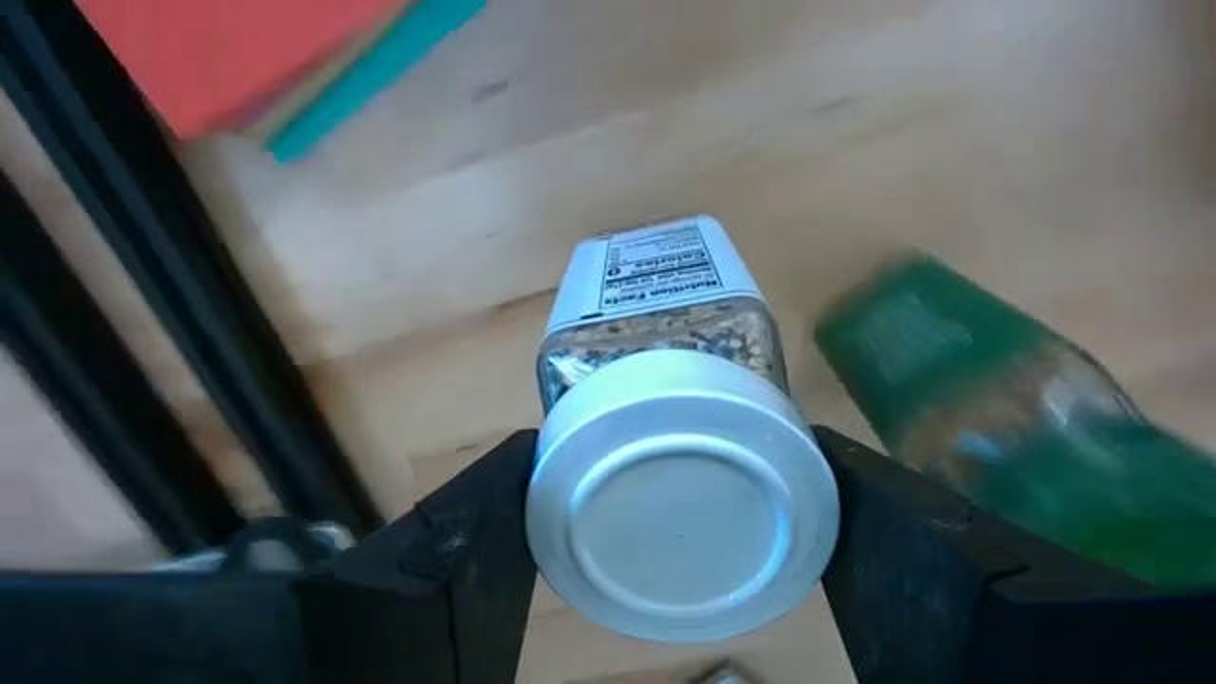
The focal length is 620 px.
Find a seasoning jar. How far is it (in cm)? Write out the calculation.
Location: (686, 504)
Endpoints: (528, 490), (783, 391)
Span in the image = √((783 − 528)² + (490 − 391)²) = 274 px
Real span ≈ 3.8 cm
Distance from the camera = focal length × real span / span in the image = 620 × 3.8 / 274 = 8.6 cm
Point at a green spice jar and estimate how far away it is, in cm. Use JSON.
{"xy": [998, 411], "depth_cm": 11.3}
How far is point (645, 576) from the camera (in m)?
0.087
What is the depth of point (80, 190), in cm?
17.3
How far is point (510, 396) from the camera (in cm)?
21.5
